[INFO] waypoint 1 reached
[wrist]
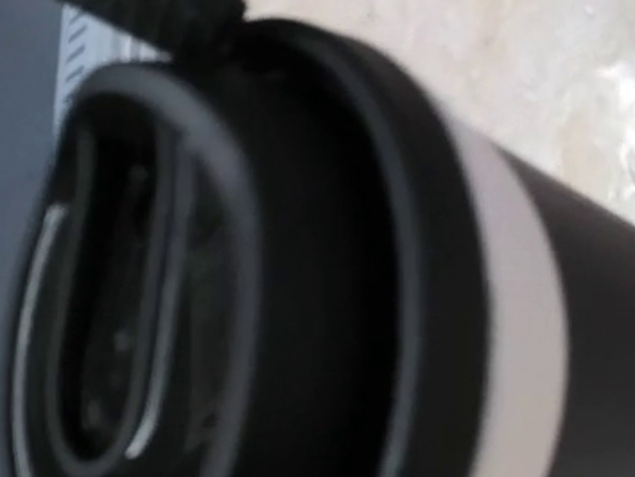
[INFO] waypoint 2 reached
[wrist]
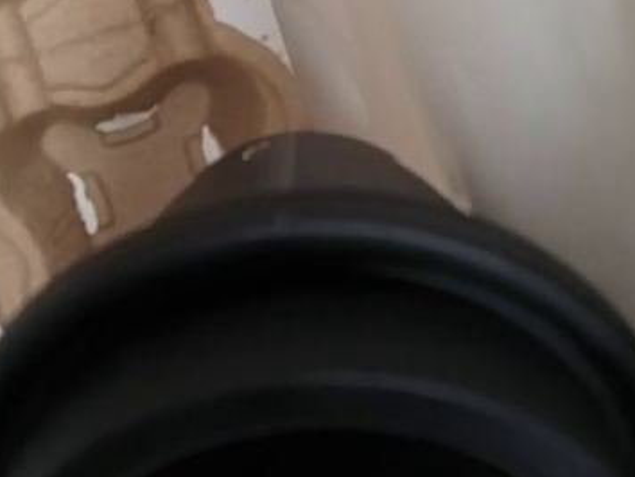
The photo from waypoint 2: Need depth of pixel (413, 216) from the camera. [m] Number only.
0.087
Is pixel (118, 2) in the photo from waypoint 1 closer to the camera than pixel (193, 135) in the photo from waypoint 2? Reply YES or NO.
YES
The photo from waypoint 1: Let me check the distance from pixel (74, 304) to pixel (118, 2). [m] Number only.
0.039
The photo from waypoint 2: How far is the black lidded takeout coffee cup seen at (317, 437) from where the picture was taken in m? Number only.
0.078
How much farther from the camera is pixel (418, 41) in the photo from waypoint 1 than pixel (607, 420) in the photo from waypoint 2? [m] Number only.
0.170
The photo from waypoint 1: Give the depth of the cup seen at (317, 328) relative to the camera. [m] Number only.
0.083
